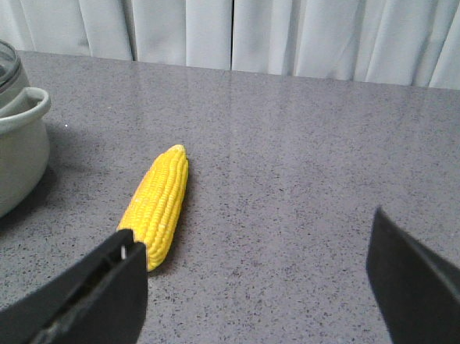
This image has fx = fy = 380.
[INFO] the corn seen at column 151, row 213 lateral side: left
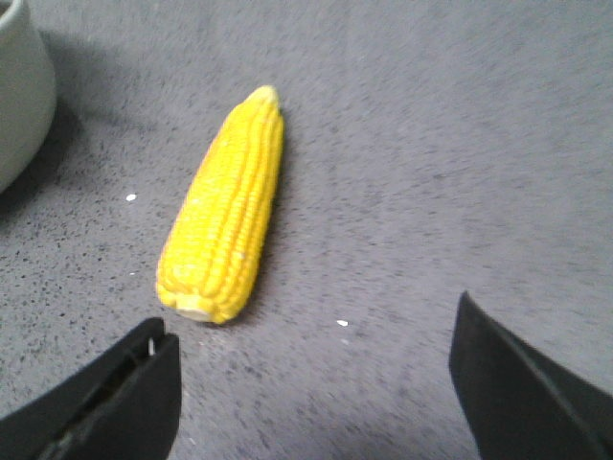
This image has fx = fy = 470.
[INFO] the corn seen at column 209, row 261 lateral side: left
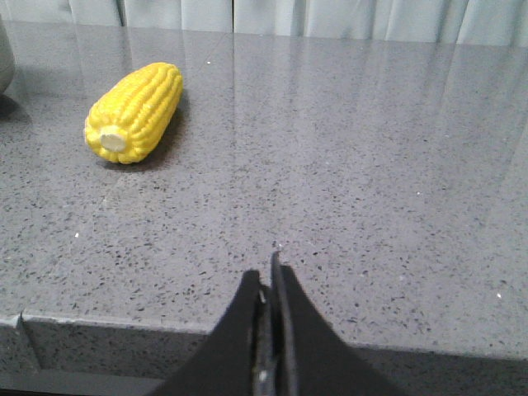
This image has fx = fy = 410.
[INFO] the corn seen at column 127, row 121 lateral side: left
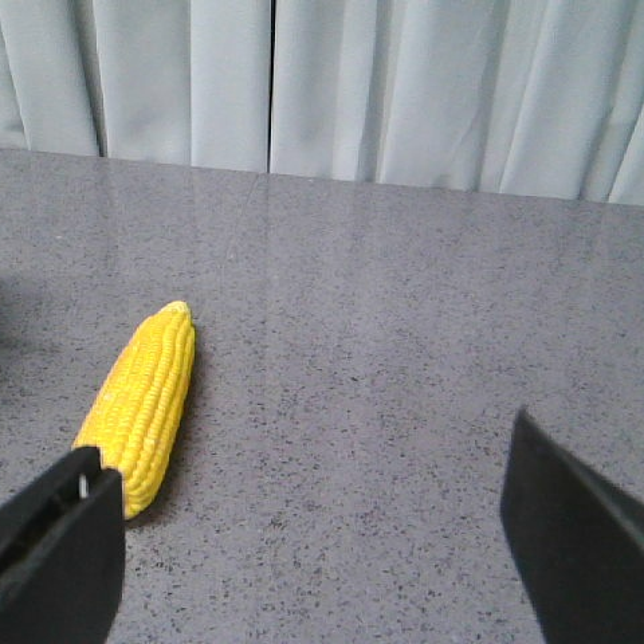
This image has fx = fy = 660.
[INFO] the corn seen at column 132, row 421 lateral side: left
